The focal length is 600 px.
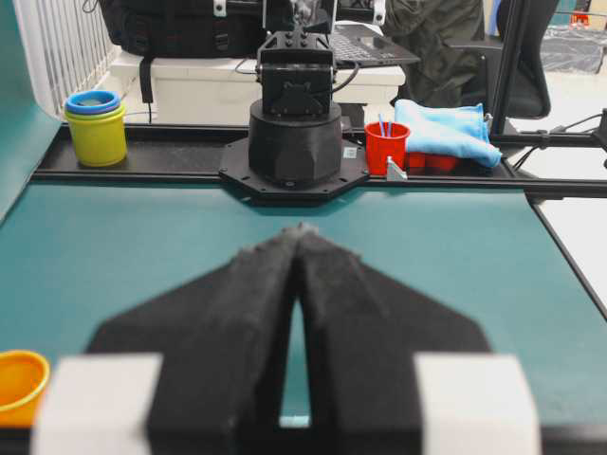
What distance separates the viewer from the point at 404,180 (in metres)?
0.731

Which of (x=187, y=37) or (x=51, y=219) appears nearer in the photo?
(x=51, y=219)

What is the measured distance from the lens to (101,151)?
0.750 meters

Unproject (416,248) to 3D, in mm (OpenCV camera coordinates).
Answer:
(128, 26, 623)

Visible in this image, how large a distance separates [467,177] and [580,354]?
30.7cm

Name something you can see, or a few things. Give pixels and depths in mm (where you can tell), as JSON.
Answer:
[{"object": "orange cup", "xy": [19, 381]}, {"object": "red cup", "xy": [386, 148], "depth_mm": 733}, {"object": "table stand stacked cups", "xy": [95, 125], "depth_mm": 730}, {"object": "blue cloth", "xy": [449, 129]}]

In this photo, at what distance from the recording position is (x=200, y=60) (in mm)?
1260

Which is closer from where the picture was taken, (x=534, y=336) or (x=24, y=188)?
(x=534, y=336)

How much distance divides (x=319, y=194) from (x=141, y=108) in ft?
2.104

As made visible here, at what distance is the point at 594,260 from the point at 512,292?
0.189m

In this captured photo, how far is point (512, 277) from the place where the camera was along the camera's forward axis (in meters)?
0.584

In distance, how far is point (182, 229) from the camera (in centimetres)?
63.8

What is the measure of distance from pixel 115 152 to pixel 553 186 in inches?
21.69

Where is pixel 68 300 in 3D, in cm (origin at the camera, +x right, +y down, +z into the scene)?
(-19.8, 6.8, 53.4)

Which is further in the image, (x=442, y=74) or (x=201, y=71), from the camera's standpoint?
(x=442, y=74)

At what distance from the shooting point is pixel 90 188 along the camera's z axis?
28.04 inches

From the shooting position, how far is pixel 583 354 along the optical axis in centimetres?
49.1

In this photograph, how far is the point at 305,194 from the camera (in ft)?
2.209
